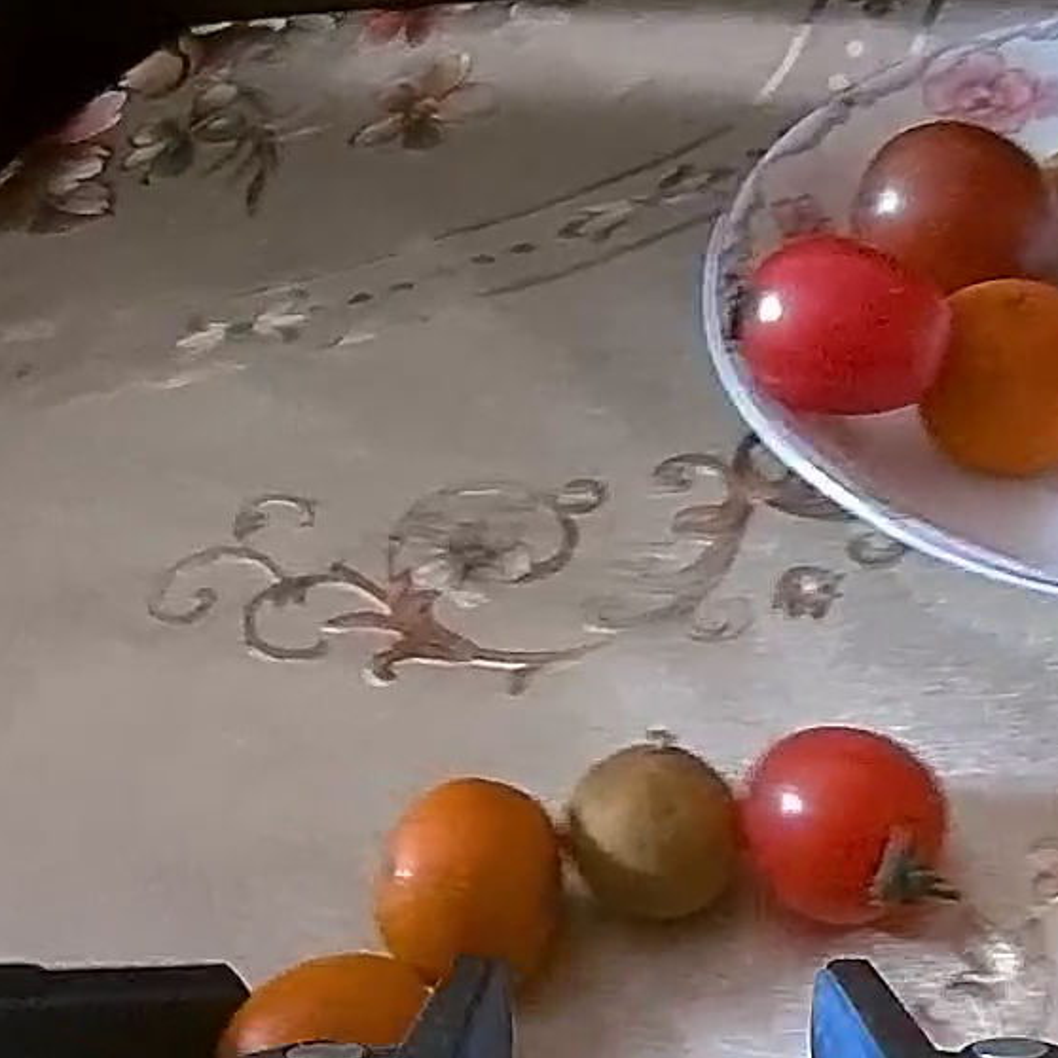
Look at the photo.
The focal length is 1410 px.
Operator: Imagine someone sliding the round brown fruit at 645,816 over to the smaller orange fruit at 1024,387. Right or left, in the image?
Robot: right
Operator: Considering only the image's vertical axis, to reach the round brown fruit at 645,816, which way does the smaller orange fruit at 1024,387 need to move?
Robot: down
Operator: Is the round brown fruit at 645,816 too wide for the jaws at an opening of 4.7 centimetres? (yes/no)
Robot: no
